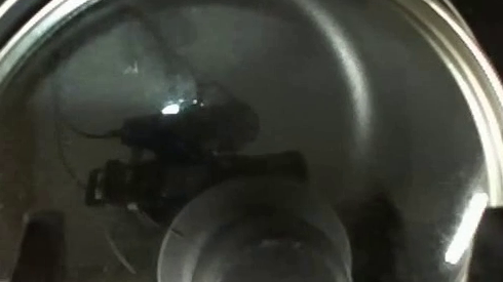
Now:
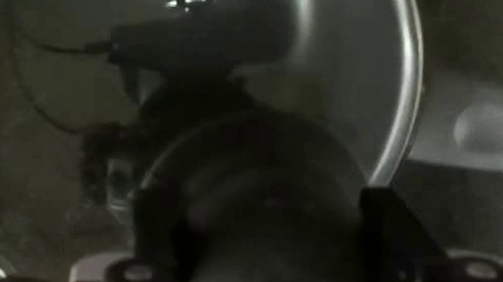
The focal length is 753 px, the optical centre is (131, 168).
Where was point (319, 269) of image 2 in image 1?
moved
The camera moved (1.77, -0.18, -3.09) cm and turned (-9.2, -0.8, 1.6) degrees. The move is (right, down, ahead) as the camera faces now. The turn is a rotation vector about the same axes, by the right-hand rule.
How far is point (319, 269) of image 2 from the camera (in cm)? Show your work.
Match in image 1: it moved, so can't triangulate
Depth ≈ 15.4 cm
